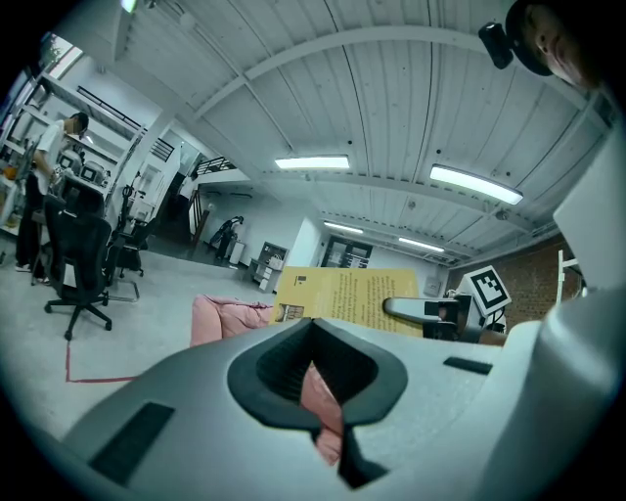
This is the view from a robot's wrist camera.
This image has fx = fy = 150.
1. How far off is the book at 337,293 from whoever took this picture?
23.6 centimeters
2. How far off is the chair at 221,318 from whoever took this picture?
52.9 centimeters
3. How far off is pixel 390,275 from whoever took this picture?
22.7 centimeters
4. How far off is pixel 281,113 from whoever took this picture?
161.2 centimeters
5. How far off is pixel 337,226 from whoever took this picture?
432.7 centimeters
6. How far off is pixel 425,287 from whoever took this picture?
440.6 centimeters
